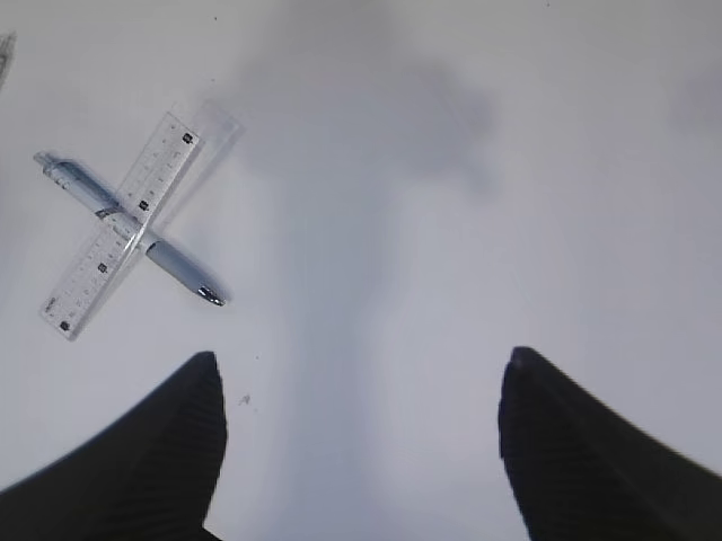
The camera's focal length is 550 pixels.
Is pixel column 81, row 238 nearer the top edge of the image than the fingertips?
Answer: Yes.
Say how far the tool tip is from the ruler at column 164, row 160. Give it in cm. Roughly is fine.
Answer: 25 cm.
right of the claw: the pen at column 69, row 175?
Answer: No.
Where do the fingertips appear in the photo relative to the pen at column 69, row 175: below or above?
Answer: Below.
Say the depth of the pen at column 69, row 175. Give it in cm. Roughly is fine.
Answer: 34 cm.
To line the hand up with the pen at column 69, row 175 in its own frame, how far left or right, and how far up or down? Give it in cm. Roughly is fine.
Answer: 17 cm to the left; 3 cm down.
